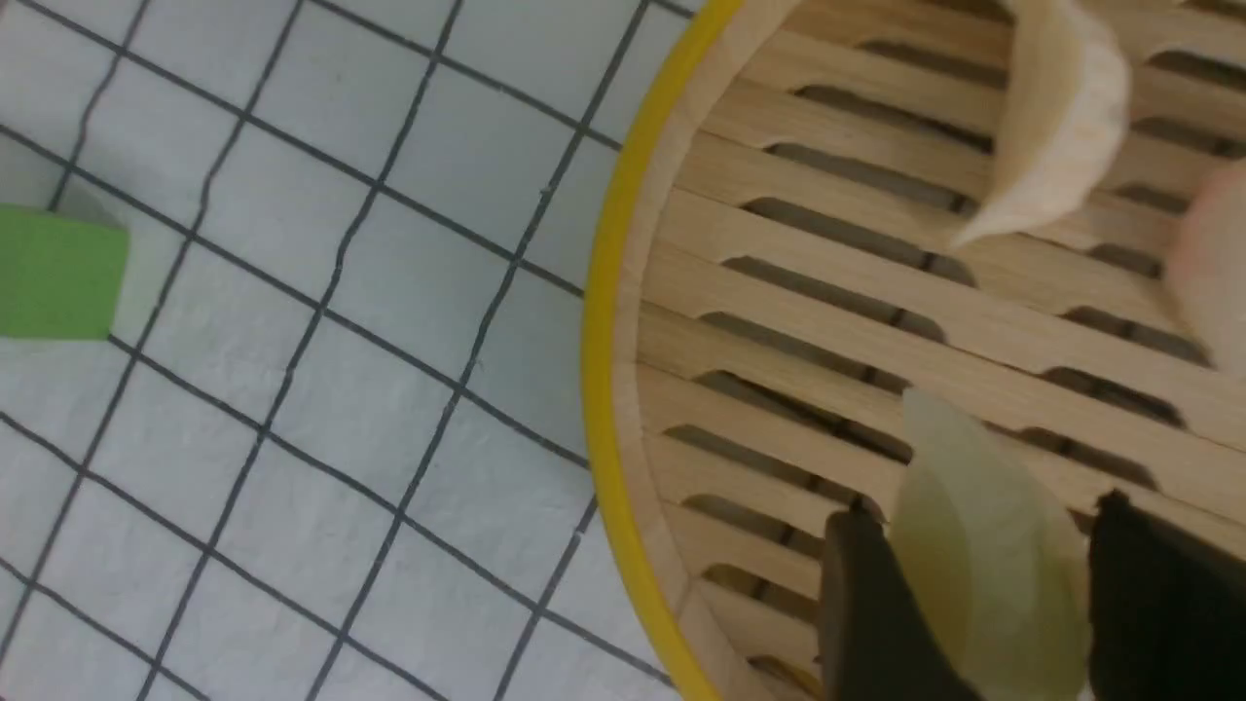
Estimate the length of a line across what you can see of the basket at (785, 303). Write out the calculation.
Actual size ~ 12.8 cm
Edges: (583, 350), (1200, 350)
Size in the image = 1200 - 583 = 617 px
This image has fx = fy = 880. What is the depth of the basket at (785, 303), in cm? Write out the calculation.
Distance from the camera = focal length * actual size / size in the image = 880 * 12.8 / 617 = 18.3 cm
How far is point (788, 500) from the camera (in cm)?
19.8
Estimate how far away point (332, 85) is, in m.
0.260
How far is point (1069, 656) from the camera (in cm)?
10.4
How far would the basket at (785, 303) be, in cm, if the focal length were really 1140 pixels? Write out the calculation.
Distance from the camera = focal length * actual size / size in the image = 1140 * 12.8 / 617 = 23.6 cm
